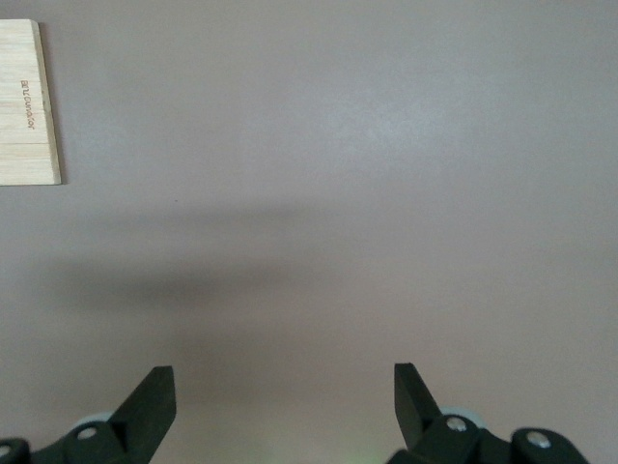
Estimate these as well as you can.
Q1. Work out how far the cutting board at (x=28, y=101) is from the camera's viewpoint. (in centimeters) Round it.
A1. 56 cm

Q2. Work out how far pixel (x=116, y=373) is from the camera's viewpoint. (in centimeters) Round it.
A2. 65 cm

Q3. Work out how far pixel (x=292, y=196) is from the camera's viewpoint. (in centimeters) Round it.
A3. 59 cm

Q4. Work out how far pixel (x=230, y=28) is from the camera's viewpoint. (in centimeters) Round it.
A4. 54 cm

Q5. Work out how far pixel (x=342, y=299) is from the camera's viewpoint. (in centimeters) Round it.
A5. 62 cm

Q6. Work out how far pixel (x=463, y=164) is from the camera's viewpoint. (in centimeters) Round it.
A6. 57 cm

